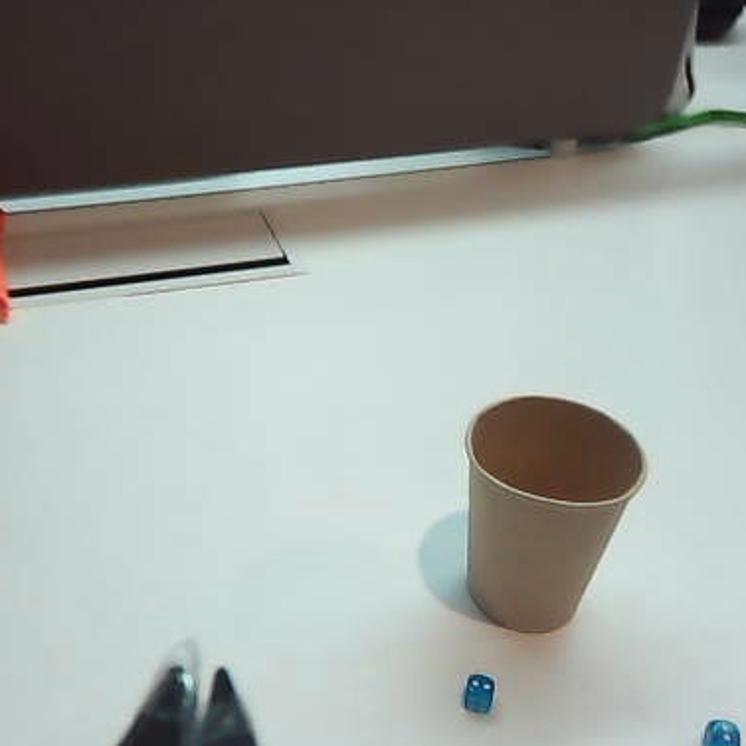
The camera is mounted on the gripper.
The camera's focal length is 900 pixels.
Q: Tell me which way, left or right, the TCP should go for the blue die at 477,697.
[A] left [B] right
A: B
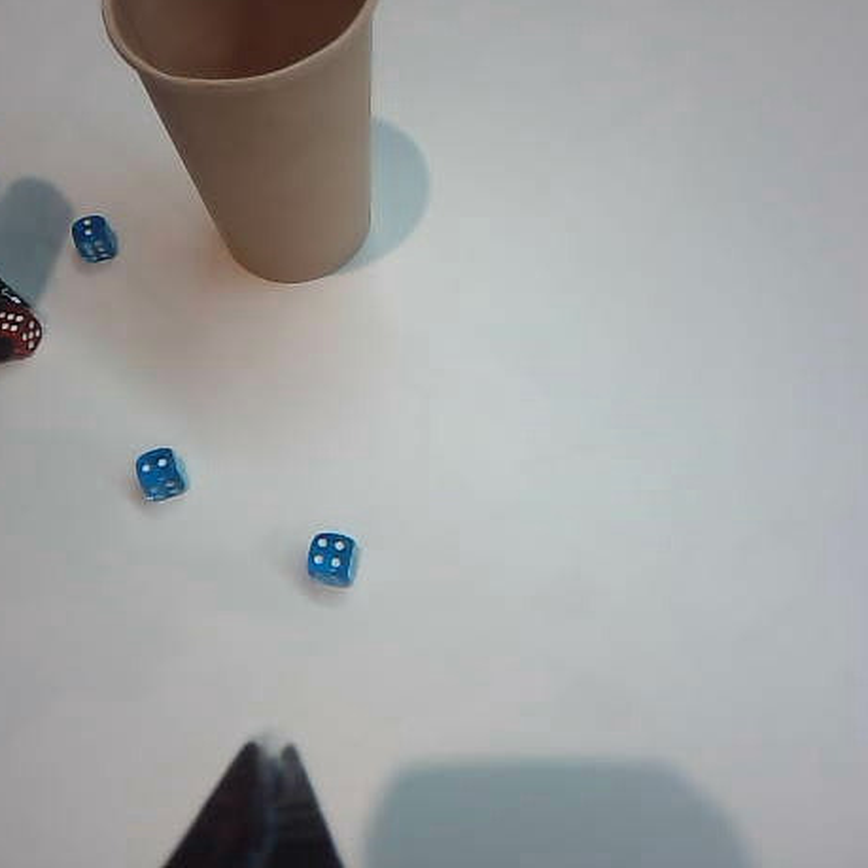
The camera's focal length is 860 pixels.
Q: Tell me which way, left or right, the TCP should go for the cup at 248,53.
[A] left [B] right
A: A
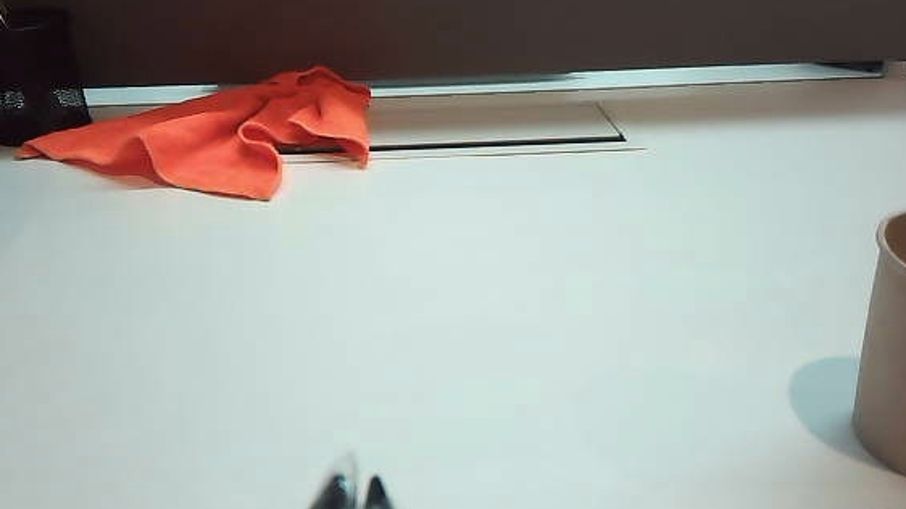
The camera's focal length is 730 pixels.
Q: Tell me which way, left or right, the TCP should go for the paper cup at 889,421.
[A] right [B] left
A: A
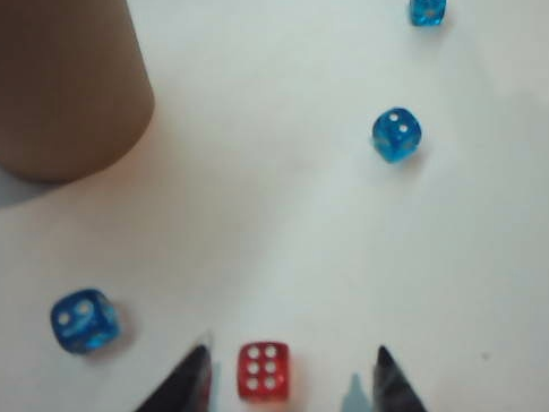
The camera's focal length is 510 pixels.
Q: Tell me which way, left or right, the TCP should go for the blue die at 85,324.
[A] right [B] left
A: B
